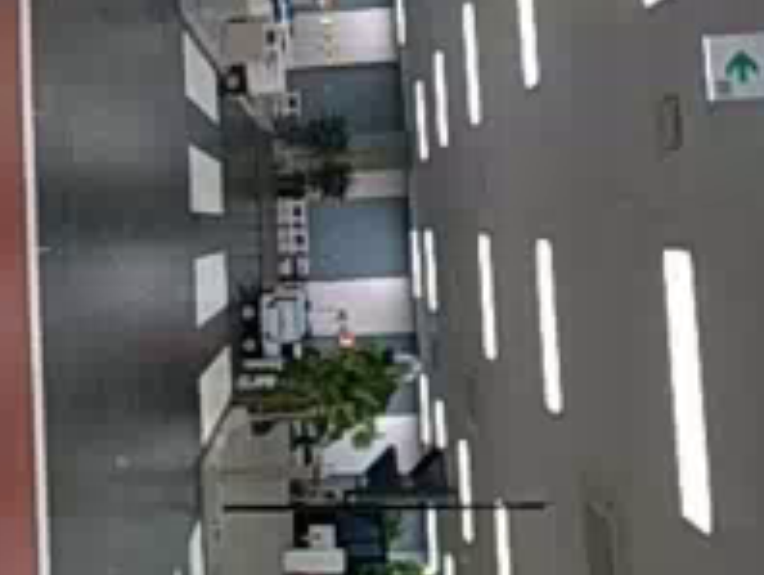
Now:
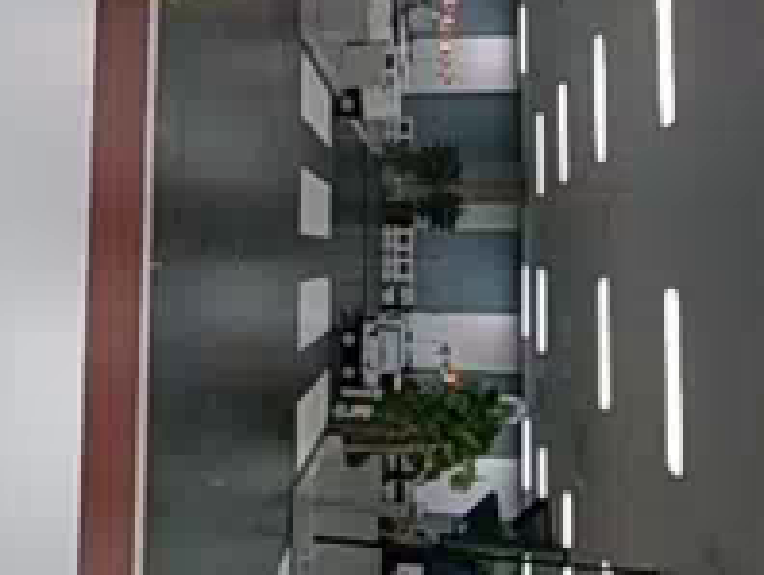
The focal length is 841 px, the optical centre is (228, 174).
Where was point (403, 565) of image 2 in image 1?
[314, 526]
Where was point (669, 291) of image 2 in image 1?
[540, 241]
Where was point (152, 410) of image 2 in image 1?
[48, 396]
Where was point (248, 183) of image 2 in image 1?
[136, 164]
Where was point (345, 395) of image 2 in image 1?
[247, 367]
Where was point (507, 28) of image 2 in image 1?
[384, 0]
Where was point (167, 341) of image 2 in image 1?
[60, 326]
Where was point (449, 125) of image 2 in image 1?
[334, 97]
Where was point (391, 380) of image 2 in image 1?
[292, 348]
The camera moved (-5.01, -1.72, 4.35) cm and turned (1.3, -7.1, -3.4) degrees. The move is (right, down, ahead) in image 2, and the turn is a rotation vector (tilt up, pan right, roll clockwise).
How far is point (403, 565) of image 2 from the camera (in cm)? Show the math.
Match in image 1: (314, 526)
Lens distortion: small
With the camera's turn undone = (314, 526) rotated by (-1.3, 7.1, 3.4) degrees = (400, 563)
Disparity in x = 400 - 403 = -3 px, too small to triangulate
Depth by eye ≈ 1165.9 cm
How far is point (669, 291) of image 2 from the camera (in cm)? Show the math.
Match in image 1: (540, 241)
Lens distortion: small
With the camera's turn undone = (540, 241) rotated by (-1.3, 7.1, 3.4) degrees = (660, 287)
Disparity in x = 660 - 669 = -9 px, too small to triangulate
Depth by eye ≈ 595.4 cm
